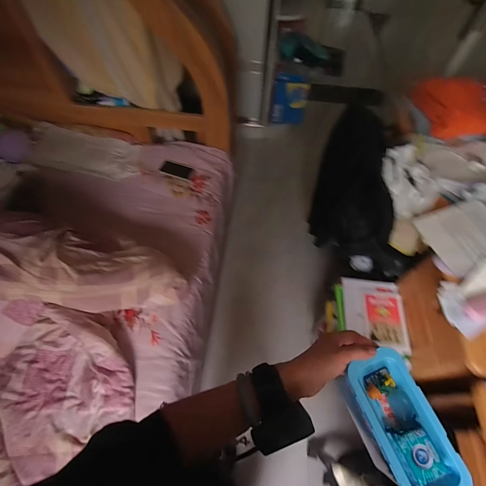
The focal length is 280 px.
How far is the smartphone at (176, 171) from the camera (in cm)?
134.4
